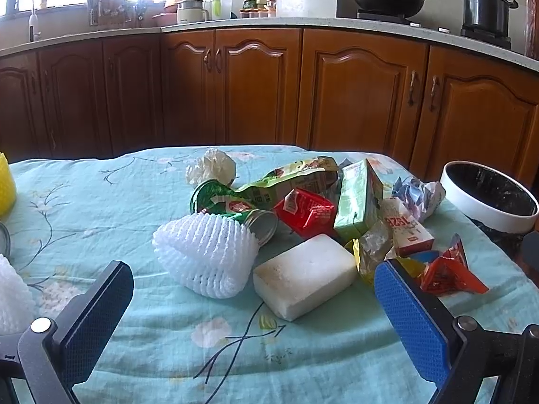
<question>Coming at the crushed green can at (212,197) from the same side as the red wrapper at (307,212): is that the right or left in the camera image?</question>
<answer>right</answer>
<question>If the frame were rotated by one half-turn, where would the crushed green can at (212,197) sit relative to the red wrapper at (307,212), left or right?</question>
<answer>right</answer>
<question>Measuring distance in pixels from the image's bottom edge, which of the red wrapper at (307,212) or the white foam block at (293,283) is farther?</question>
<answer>the red wrapper</answer>
